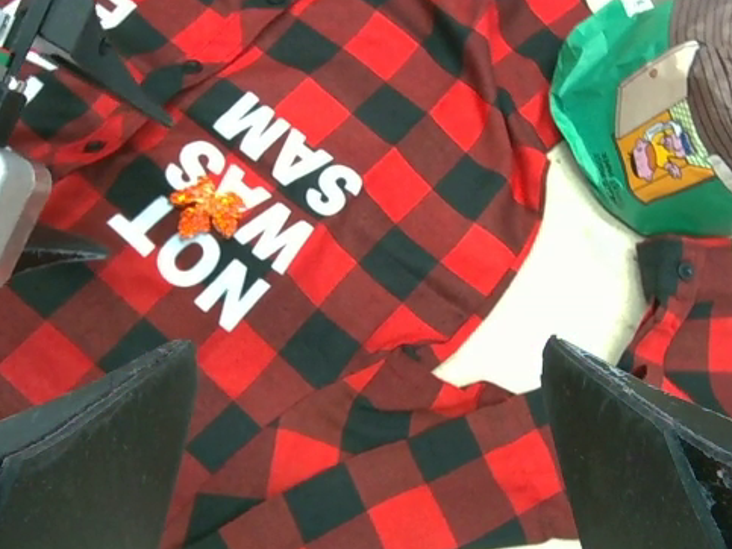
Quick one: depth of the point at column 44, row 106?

around 37.8 cm

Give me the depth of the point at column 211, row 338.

around 35.5 cm

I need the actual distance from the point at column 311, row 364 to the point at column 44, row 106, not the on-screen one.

around 23.5 cm

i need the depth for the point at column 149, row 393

around 11.7 cm

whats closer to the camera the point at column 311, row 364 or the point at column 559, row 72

the point at column 311, row 364

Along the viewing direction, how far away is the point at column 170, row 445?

around 12.9 cm

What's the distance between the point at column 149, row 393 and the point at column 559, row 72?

around 38.8 cm

